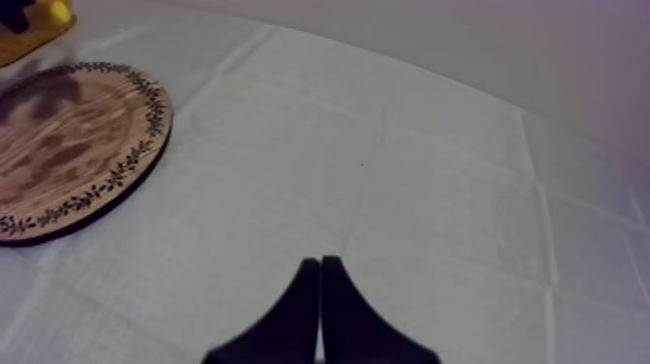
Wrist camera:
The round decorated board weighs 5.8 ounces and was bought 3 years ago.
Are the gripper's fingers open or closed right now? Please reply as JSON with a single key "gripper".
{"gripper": "closed"}
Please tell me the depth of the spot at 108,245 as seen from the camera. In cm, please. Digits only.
26.6
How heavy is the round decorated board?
The round decorated board weighs 5.8 ounces.
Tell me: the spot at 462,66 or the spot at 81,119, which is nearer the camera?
spot at 81,119
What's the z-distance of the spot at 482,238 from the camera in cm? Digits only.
36.7
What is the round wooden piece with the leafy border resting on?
The round wooden piece is resting on a pale cloth that covers the table.
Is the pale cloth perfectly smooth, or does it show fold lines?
It shows fold lines
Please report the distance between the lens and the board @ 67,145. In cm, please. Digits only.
32.0
